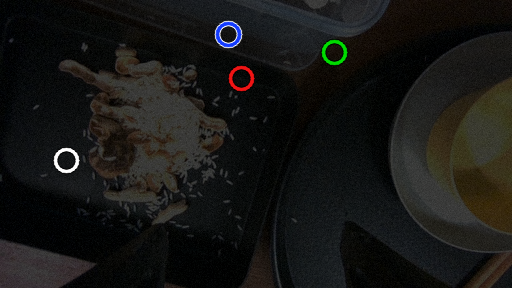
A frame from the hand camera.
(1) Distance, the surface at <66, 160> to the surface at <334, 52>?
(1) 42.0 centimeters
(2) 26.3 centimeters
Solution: 2
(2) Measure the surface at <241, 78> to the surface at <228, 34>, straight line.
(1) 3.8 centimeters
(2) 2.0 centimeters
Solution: 1
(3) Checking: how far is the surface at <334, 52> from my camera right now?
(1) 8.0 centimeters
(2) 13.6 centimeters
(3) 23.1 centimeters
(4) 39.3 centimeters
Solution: 3
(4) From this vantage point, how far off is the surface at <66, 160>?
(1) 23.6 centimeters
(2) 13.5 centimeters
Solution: 1
